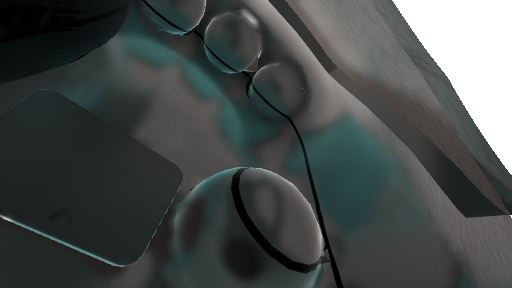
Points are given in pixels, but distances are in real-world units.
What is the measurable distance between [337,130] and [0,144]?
0.055m

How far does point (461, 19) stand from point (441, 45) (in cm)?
35.3

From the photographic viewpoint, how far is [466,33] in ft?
6.506

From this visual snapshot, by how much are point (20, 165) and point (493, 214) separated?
0.132 ft

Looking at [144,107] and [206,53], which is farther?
[206,53]

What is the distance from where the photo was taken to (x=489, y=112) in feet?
8.067

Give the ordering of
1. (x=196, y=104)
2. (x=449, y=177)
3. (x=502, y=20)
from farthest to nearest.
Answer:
1. (x=502, y=20)
2. (x=196, y=104)
3. (x=449, y=177)

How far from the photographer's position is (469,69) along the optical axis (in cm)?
214.5

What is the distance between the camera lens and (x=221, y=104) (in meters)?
0.076

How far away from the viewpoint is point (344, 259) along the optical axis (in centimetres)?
3.7

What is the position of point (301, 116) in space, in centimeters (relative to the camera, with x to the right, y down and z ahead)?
(1.5, -0.9, 8.3)

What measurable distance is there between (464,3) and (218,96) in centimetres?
354.3

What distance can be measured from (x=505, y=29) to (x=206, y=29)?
12.472 ft

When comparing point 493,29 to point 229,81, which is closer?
point 229,81

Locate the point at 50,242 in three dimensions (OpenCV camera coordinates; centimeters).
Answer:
(-2.3, 1.1, 2.8)

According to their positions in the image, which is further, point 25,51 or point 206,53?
point 206,53

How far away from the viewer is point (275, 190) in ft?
0.115

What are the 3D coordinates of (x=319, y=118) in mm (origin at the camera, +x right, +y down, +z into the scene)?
(18, -7, 72)

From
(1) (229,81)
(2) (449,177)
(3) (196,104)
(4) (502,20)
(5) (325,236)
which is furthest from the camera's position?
(4) (502,20)

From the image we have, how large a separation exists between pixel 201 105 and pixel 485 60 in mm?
2837

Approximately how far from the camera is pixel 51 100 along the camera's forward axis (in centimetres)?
3.1

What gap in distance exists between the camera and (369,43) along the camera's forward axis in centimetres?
2.2

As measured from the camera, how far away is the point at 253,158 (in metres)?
0.070
